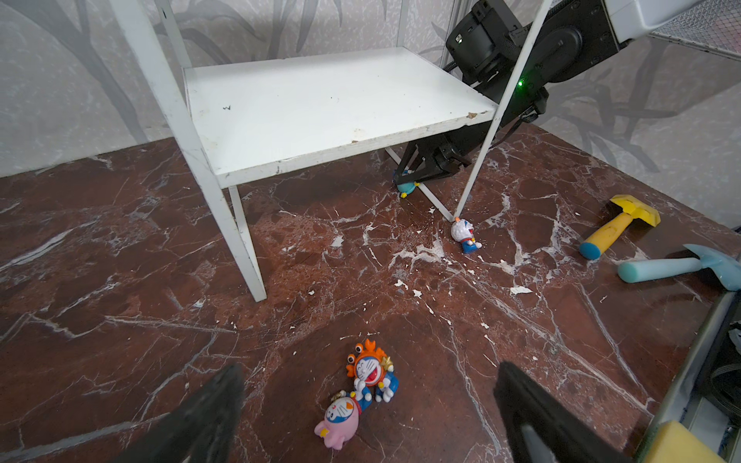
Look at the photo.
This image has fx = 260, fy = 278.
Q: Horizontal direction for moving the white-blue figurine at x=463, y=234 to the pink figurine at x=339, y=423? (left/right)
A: left
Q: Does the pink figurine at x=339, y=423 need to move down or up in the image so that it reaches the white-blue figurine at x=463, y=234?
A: up
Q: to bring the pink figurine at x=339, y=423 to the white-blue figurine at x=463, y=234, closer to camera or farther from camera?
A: farther
